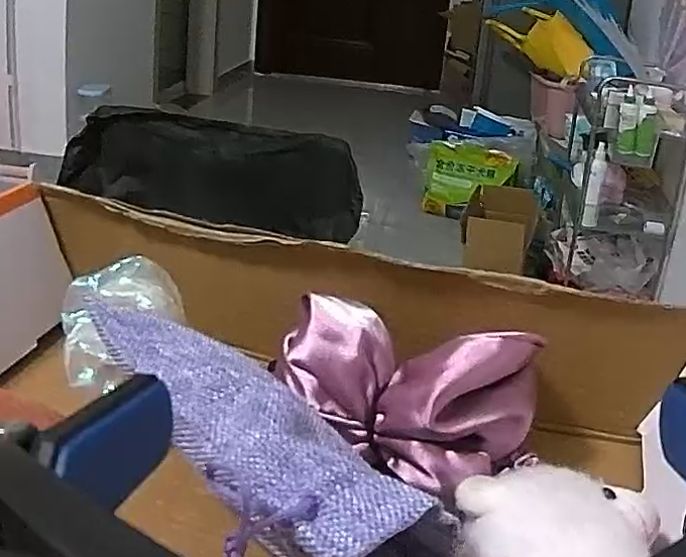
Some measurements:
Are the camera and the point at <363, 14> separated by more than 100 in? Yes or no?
Yes

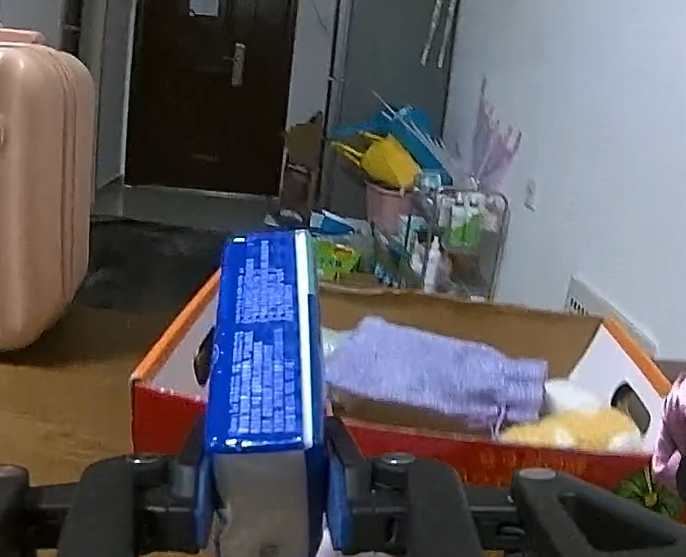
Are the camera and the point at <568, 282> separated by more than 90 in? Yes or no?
No

